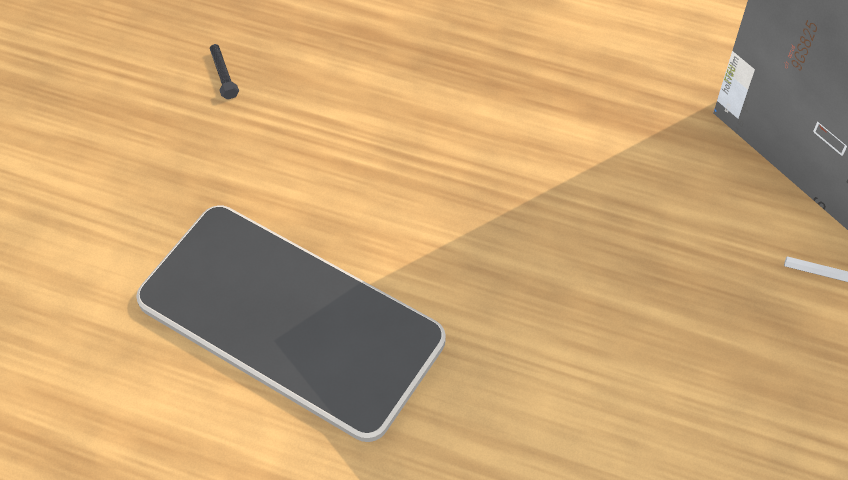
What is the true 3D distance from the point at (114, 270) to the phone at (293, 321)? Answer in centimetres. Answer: 10.5 centimetres
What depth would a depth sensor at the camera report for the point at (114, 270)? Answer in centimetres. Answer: 64.9 centimetres
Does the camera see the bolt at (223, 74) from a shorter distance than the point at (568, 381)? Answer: no
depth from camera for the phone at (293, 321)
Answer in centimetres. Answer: 62.2 centimetres
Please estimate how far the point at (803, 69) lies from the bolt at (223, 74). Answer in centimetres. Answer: 32.3 centimetres
